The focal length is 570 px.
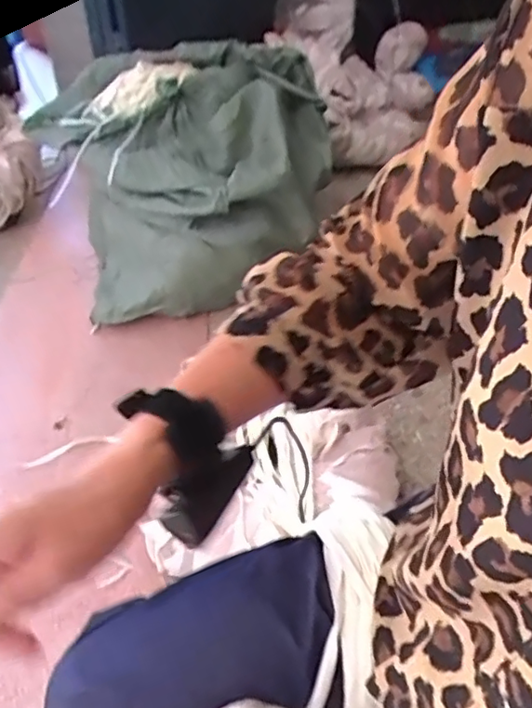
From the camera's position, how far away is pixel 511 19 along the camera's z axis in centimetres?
22.9

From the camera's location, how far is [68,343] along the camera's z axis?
1.326 meters

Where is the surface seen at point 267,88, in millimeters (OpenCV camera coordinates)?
(3, -581, 1248)

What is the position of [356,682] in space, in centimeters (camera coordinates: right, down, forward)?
(6.2, 22.3, 38.8)

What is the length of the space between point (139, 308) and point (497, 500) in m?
1.161

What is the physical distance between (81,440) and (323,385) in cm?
80.9

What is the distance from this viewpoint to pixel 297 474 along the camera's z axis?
2.869 ft

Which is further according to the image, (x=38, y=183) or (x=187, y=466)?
(x=38, y=183)

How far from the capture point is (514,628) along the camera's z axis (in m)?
0.238

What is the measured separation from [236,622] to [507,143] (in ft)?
1.118

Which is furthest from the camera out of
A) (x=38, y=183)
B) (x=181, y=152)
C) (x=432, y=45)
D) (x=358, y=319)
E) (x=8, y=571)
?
(x=432, y=45)

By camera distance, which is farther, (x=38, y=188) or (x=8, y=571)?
(x=38, y=188)

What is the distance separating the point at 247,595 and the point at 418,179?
30.4 centimetres

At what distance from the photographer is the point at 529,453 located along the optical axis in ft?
0.684

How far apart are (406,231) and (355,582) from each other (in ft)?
0.830

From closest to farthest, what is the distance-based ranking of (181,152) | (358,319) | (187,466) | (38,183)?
(187,466) < (358,319) < (181,152) < (38,183)

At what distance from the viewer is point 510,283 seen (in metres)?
0.239

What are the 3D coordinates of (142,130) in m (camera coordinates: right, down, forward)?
(-0.274, -0.498, 1.270)

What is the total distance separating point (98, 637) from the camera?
0.426 m

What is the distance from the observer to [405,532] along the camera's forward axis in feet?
1.286

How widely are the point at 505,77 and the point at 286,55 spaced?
1307 mm

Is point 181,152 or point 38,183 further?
point 38,183

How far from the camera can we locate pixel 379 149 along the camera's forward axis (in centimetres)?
198.1
